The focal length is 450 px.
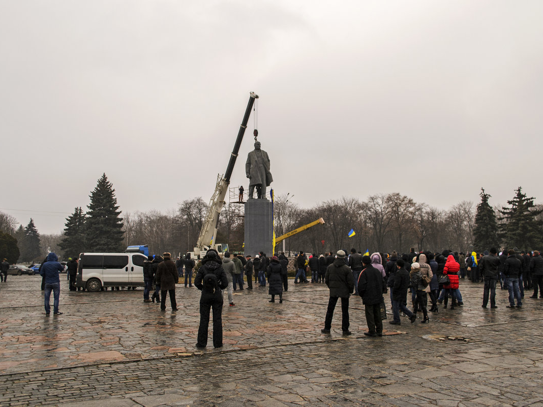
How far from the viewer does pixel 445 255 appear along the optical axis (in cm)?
1396

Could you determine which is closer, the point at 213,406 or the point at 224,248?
the point at 213,406

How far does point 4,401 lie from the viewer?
497cm

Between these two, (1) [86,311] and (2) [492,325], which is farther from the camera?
(1) [86,311]

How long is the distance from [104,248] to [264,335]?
5676 centimetres

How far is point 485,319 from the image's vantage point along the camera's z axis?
11277mm

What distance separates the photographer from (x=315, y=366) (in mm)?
6608

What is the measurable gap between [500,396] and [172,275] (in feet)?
32.0

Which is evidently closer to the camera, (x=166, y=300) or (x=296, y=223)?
(x=166, y=300)

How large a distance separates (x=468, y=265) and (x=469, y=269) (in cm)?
80

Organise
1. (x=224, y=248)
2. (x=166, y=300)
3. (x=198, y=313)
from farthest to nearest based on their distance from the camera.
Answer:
(x=224, y=248) > (x=166, y=300) > (x=198, y=313)

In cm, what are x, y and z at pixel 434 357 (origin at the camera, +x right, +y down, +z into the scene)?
(261, 247, 710)

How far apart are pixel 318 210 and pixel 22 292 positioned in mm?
56280

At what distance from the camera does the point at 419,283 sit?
11095mm

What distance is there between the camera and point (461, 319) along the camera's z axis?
1134cm

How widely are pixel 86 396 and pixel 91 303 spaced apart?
11619mm

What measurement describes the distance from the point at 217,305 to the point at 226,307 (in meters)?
6.15

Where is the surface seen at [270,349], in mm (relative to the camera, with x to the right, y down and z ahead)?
(-22, 2557, 7773)

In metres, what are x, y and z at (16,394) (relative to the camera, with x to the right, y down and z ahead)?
(-3.00, 2.24, 5.26)

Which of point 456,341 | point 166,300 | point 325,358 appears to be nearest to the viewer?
point 325,358

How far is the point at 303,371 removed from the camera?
6.34m

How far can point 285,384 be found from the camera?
566 cm

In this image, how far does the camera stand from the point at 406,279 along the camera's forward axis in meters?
10.4
